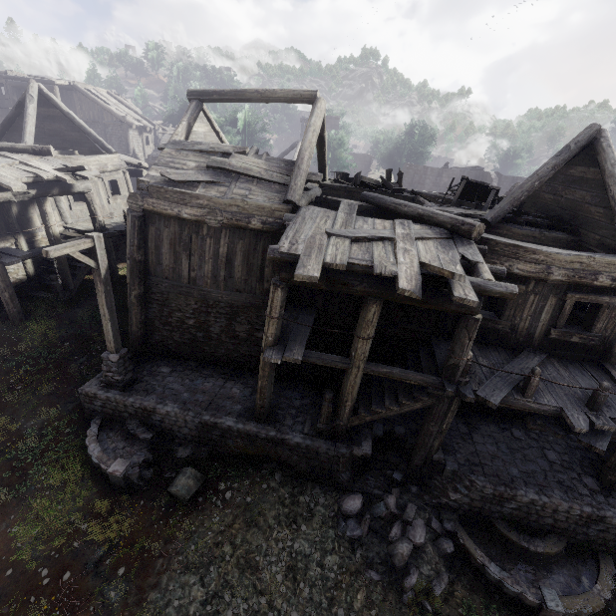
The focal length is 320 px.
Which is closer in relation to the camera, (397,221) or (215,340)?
(397,221)

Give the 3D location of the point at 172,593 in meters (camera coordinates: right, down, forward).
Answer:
(-3.02, 6.39, 7.02)

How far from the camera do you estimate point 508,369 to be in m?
8.57

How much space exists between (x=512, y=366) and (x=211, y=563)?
9.14m

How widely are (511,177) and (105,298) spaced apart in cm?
5171

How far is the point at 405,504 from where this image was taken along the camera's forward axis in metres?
8.55

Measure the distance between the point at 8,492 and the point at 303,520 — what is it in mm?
7836

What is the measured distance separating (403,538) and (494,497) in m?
2.56

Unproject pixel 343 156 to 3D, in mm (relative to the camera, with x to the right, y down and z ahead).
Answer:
(4520, -19336, 41149)

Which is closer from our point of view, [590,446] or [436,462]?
[590,446]

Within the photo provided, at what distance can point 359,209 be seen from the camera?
11019 mm

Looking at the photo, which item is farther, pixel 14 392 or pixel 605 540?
pixel 14 392

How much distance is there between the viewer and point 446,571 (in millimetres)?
7679

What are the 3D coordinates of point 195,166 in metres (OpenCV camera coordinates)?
(-3.50, -4.40, 9.96)

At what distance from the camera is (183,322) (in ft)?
36.2

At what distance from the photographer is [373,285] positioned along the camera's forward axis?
23.3 ft

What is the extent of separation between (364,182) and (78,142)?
16.4 metres

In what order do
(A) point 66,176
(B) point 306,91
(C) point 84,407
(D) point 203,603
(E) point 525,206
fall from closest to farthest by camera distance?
(D) point 203,603, (C) point 84,407, (B) point 306,91, (A) point 66,176, (E) point 525,206

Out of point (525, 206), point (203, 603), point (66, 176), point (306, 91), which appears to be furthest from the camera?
point (525, 206)

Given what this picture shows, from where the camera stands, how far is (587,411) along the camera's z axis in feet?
25.0

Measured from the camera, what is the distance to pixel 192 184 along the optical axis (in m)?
9.54

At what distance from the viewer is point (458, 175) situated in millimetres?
44529

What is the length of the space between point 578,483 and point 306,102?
14348 millimetres
